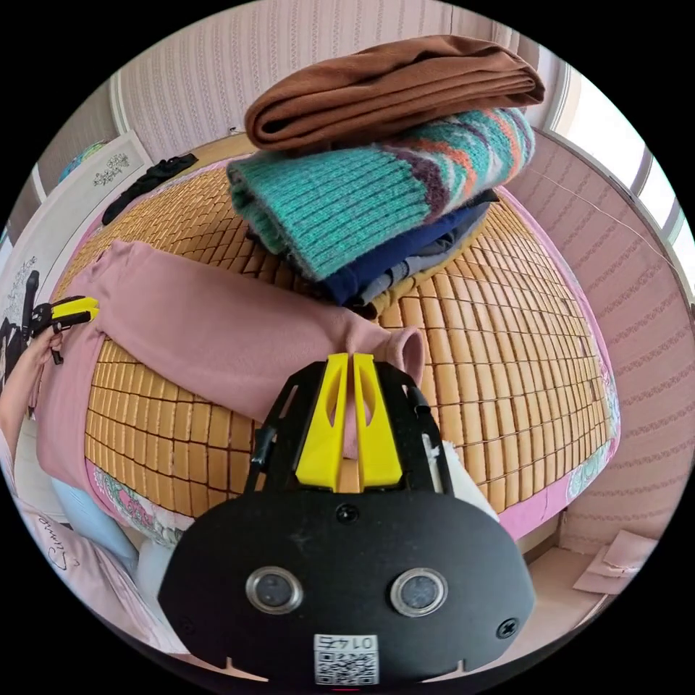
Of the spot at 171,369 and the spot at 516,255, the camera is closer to the spot at 171,369.
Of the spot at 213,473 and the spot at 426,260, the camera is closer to the spot at 213,473.
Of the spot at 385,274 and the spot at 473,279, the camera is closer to the spot at 385,274.
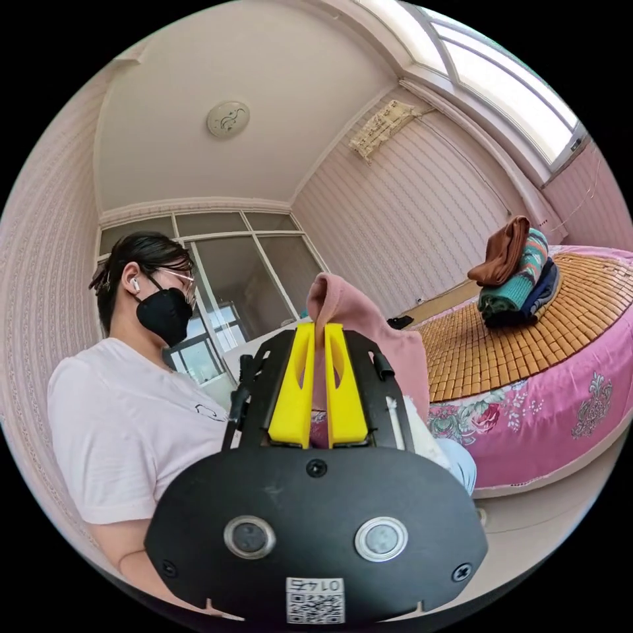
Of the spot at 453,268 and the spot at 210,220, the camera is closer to the spot at 453,268.
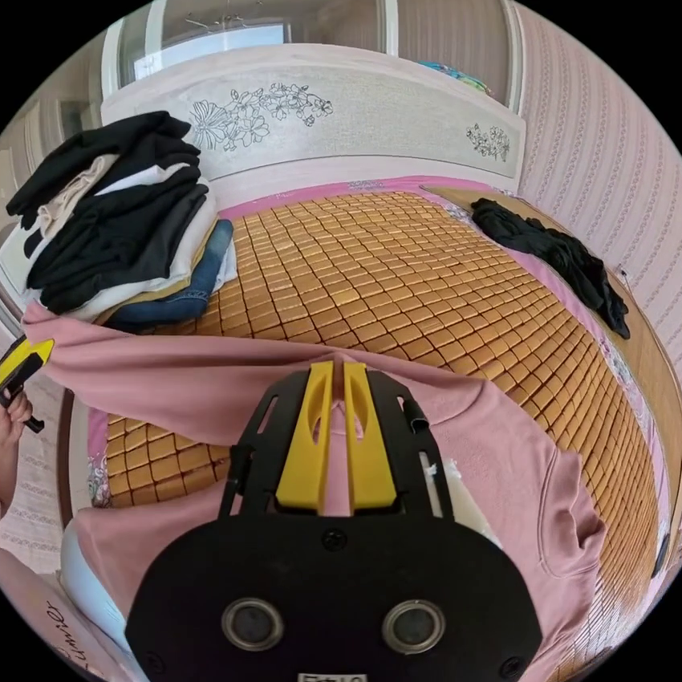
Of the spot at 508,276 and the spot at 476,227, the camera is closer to the spot at 508,276.
